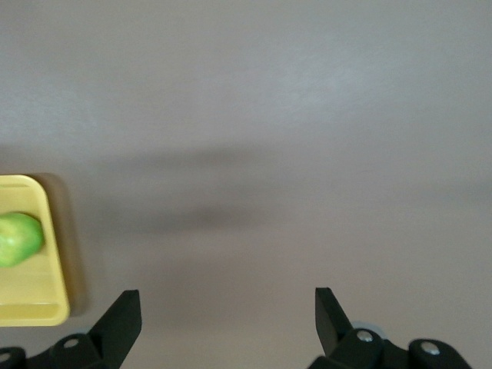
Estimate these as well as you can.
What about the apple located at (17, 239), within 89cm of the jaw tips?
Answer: Yes
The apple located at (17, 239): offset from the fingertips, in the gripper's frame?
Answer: 33.0cm to the left, then 5.2cm down, then 27.4cm forward
